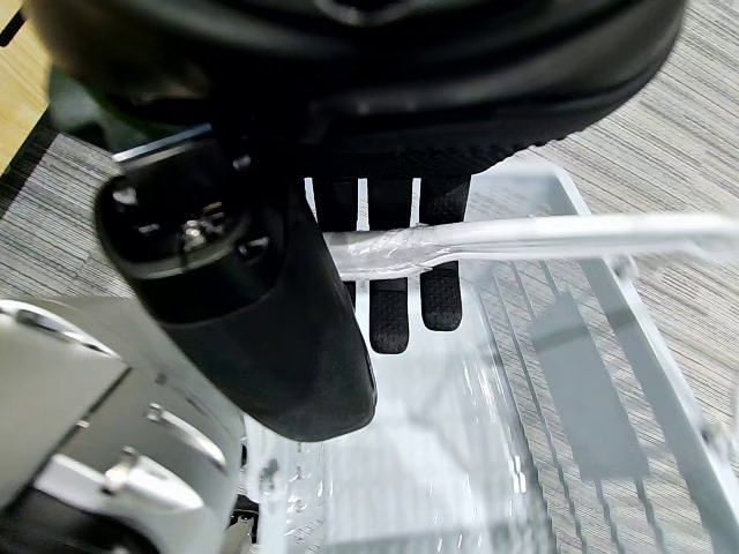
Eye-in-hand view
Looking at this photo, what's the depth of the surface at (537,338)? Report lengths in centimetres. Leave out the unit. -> 32.4
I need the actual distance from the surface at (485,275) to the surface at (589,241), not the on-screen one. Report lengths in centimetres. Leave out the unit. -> 25.1
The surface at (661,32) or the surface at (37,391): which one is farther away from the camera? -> surface at (37,391)
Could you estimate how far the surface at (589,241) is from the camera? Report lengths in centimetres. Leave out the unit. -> 12.2
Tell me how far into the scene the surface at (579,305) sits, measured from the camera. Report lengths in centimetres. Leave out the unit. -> 27.4
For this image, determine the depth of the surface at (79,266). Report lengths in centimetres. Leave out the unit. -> 62.0
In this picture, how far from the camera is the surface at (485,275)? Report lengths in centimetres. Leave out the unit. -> 36.9
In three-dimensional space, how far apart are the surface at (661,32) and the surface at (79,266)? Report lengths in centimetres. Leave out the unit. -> 79.9
